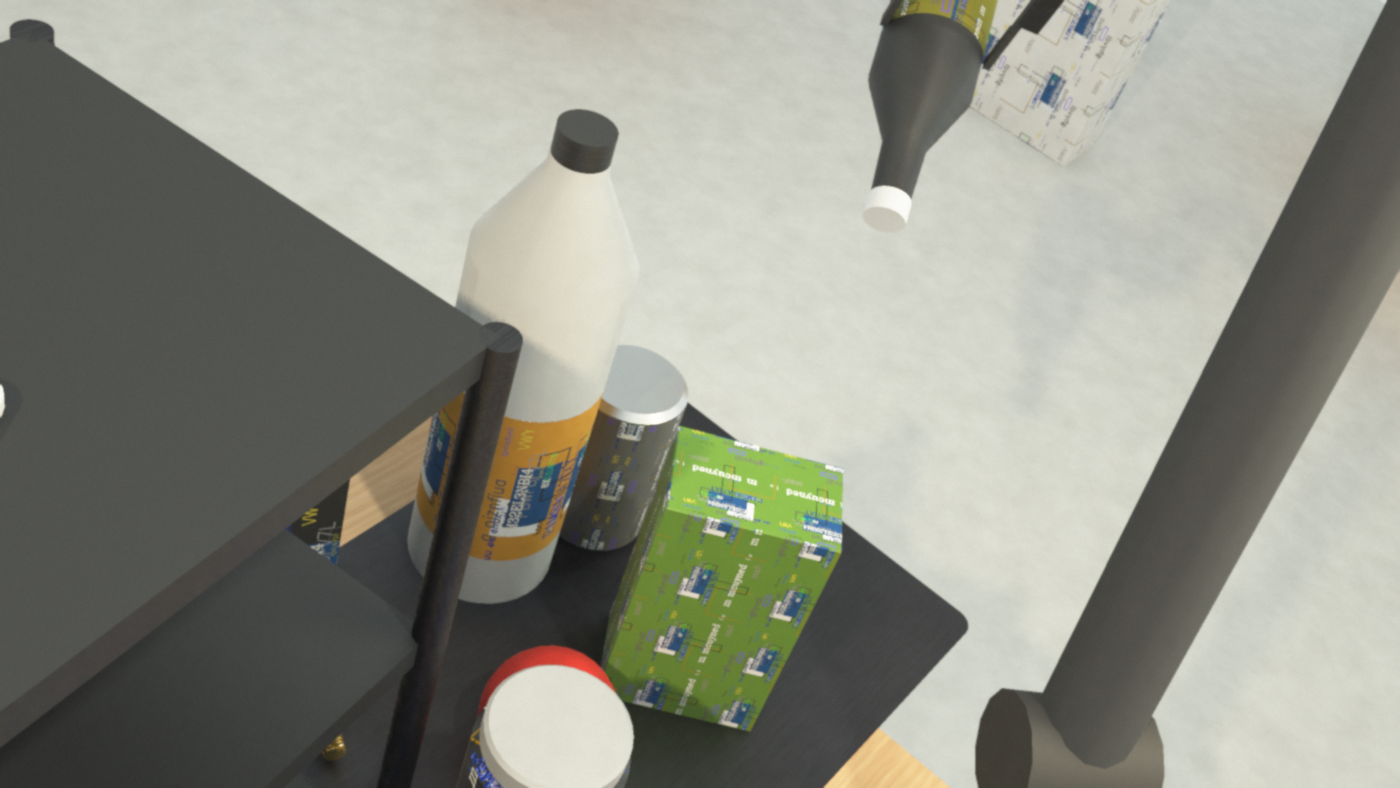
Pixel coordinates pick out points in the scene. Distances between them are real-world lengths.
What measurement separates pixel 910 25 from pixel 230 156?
1.814 meters

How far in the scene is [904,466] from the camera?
247.6 cm

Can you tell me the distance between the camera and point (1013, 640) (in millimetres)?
2261

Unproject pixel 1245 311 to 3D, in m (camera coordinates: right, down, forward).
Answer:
(0.220, -0.033, 0.607)

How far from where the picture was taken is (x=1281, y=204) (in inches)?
136.46

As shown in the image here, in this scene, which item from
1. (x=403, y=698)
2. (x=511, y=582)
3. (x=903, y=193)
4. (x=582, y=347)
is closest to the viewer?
(x=403, y=698)

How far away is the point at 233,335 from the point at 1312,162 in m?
0.404

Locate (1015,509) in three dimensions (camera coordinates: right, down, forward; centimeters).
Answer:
(52.0, 19.0, 247.3)

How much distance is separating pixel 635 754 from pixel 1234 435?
0.386 m

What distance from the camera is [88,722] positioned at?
563 millimetres

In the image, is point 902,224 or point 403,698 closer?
point 403,698

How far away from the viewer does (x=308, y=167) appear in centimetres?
262.1

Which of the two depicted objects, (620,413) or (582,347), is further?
(620,413)

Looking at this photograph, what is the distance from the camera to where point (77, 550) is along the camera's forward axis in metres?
0.413

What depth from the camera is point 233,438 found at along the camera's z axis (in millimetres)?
456

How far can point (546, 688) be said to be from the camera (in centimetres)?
67.7

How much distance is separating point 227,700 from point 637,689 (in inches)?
12.21
